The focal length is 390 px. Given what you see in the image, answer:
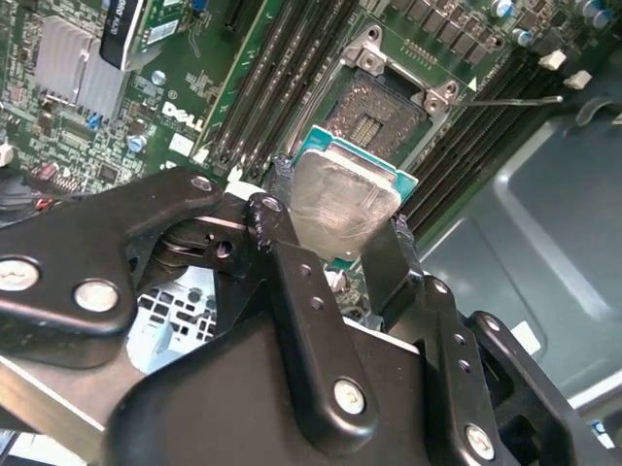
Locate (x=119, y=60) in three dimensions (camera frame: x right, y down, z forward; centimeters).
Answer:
(-7.6, -6.9, 15.4)

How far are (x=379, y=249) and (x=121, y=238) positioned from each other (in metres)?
0.096

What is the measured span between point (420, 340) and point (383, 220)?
0.202 ft

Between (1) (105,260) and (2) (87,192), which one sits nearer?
(1) (105,260)

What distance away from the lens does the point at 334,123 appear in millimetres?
232

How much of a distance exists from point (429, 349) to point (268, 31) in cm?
18.2

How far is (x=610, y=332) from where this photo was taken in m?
0.153

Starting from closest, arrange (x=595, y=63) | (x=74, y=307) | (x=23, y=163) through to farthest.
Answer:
(x=74, y=307)
(x=595, y=63)
(x=23, y=163)

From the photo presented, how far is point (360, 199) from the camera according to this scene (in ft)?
0.472

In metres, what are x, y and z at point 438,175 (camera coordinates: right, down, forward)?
(0.085, -0.037, 0.253)

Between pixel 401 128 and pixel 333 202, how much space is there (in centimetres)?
11.3

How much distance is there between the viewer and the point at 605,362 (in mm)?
146

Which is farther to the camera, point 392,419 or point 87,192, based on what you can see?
point 87,192

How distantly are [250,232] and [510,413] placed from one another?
8.0 cm

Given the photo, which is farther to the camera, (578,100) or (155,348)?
(155,348)

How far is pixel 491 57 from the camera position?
0.214 m

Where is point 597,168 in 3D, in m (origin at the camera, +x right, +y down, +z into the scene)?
(0.148, -0.032, 0.195)

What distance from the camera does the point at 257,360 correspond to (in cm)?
6.8

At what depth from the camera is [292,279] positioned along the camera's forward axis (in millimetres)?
81

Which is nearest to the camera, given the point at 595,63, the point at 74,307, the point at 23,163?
the point at 74,307

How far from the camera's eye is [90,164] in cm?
25.4

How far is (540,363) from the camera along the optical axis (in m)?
0.173

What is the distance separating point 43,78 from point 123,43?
10.3 centimetres
